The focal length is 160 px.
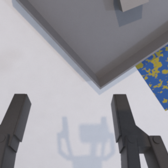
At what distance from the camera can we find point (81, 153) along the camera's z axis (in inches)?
15.51

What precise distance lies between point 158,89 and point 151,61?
0.062m

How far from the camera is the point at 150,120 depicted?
33.2 cm

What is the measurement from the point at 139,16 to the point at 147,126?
9.10 inches

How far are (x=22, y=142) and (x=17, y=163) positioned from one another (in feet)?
0.297

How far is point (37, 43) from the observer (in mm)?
249

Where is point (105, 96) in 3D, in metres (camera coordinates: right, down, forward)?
(0.041, 0.024, 0.302)

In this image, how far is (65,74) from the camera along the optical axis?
27.8cm

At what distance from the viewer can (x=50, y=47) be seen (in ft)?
0.827

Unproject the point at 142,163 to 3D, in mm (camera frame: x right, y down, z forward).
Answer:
(154, 208, 412)

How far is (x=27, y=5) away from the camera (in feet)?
0.668

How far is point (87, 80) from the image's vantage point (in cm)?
28.3

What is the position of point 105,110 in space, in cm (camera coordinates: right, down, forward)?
(4.4, 5.4, 32.0)

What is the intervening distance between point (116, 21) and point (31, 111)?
0.772ft

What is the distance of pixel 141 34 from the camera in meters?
0.237

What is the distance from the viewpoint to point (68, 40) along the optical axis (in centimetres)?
24.3
